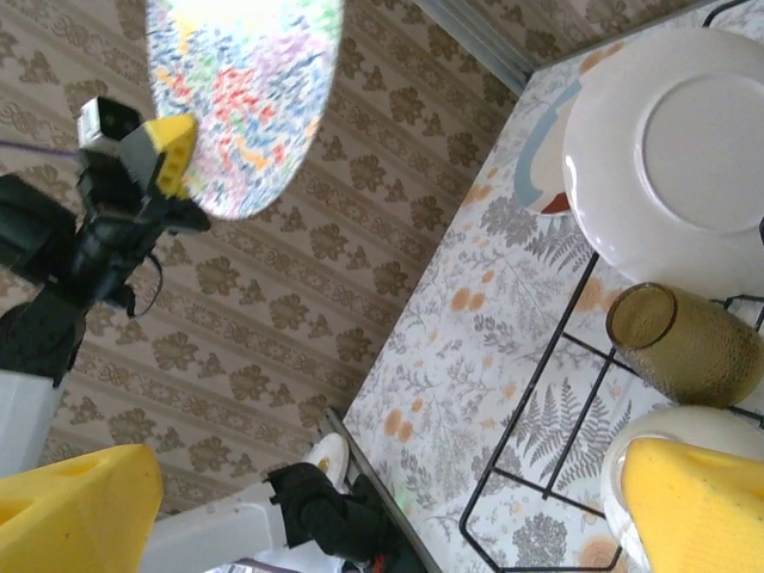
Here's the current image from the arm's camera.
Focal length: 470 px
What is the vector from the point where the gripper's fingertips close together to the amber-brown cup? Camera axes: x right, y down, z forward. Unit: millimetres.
187, 4, 188
